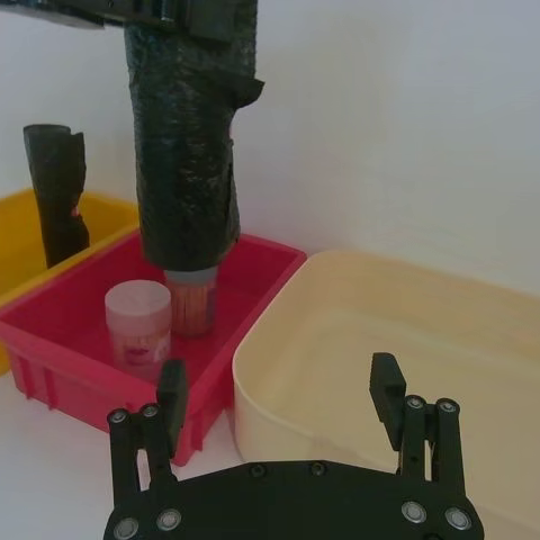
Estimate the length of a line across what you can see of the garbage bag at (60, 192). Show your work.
Actual size ~ 4.6 cm
Endpoints: (36, 197), (83, 188)
Apparent size = sqrt((83 - 36)**2 + (197 - 188)**2) = 48 px
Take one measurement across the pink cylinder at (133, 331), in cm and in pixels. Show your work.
Actual size ~ 4.4 cm
Endpoints: (110, 331), (170, 331)
Apparent size = 170 - 110 = 60 px
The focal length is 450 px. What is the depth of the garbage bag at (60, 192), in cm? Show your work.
Depth = focal length * actual size / apparent size = 450 * 4.6 / 48 = 43.1 cm
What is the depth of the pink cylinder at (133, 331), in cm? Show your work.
Depth = focal length * actual size / apparent size = 450 * 4.4 / 60 = 33.0 cm
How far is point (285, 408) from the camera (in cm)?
36.7
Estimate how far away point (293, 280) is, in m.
0.394
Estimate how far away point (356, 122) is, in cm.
40.8
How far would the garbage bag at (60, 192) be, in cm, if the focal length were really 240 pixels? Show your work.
Depth = focal length * actual size / apparent size = 240 * 4.6 / 48 = 23.0 cm
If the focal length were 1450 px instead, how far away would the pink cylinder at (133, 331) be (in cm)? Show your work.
Depth = focal length * actual size / apparent size = 1450 * 4.4 / 60 = 106.3 cm
